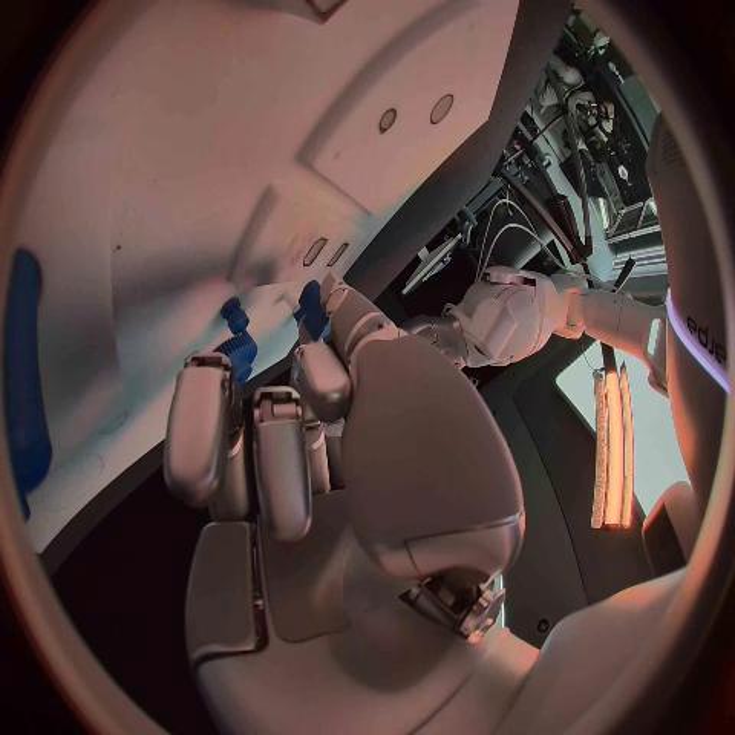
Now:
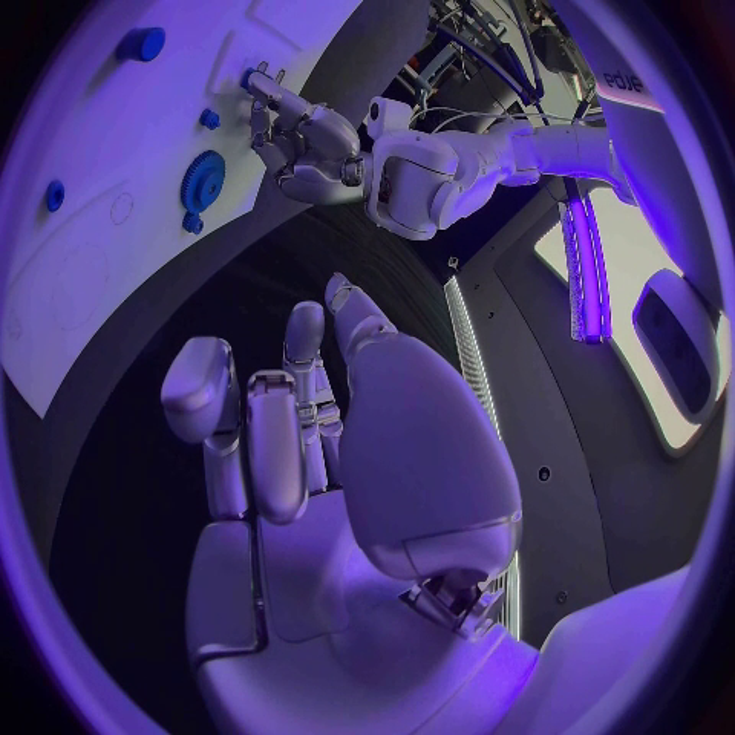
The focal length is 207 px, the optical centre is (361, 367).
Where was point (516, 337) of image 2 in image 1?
[530, 475]
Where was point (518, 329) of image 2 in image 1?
[533, 467]
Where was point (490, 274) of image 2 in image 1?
[510, 404]
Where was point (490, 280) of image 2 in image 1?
[509, 411]
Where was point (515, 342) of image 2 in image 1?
[528, 480]
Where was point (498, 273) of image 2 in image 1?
[517, 403]
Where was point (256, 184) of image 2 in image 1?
[293, 339]
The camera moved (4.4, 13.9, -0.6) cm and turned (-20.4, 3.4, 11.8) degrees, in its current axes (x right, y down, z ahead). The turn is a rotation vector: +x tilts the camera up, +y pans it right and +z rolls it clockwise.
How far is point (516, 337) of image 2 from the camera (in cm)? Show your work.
Same point in image 1: (530, 475)
Lens distortion: too large to triangulate
Depth by eye ~ 154.1 cm
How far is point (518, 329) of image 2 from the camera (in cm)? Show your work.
Same point in image 1: (533, 467)
Lens distortion: too large to triangulate
Depth by eye ~ 155.5 cm
